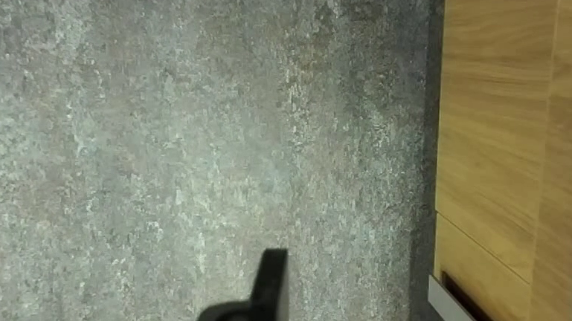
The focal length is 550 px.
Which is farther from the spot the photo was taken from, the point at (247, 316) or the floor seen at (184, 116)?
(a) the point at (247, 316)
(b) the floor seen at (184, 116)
b
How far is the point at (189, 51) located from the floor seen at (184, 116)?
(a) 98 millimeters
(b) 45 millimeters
a
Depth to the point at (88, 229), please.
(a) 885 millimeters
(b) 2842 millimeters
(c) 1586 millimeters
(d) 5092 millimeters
a
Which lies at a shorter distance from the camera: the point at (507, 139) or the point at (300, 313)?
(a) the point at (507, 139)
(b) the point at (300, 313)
a
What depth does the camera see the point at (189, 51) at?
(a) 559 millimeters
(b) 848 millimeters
b
